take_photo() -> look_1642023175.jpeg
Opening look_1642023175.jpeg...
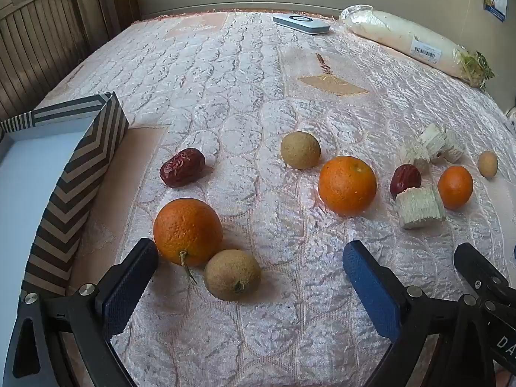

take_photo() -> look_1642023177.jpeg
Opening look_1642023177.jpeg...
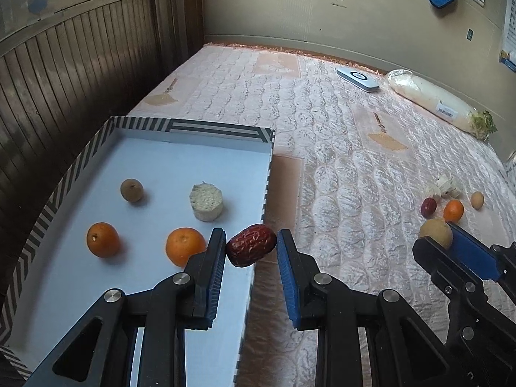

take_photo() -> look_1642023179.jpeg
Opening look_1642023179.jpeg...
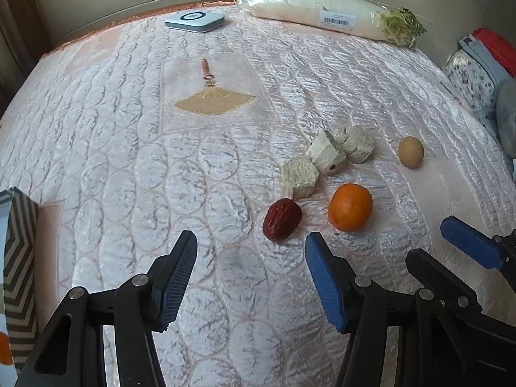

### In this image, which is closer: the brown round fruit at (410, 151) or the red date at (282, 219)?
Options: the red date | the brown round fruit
the red date

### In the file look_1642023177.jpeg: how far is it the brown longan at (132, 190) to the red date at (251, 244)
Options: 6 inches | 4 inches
6 inches

